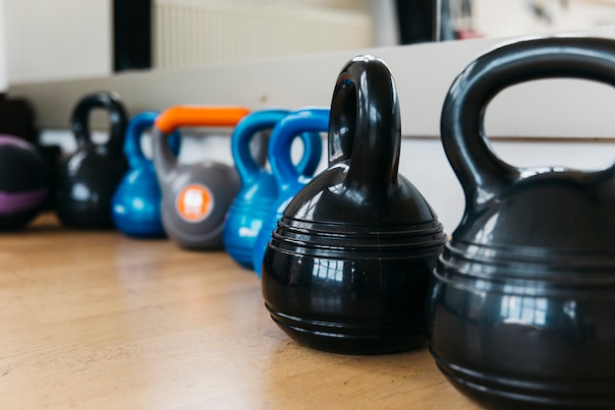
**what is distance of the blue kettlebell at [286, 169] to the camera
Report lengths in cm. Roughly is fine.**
137

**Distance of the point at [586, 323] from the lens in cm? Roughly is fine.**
89

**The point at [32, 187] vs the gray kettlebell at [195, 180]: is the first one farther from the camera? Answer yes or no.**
yes

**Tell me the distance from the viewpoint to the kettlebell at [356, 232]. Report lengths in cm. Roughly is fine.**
106

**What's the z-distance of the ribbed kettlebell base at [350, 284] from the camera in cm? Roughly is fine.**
105

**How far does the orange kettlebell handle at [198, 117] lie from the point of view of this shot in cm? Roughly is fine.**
163

